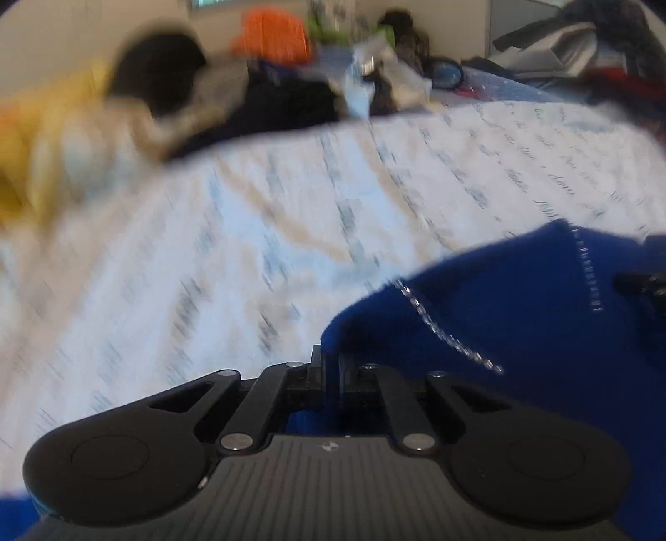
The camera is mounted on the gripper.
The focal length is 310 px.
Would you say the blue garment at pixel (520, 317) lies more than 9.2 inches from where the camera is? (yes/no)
no
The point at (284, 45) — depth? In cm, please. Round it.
93
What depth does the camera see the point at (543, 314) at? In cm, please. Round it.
18
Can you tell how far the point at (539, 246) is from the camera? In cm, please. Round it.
21
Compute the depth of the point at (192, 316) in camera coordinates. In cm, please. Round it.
21
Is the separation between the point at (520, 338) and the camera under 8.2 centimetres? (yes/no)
no
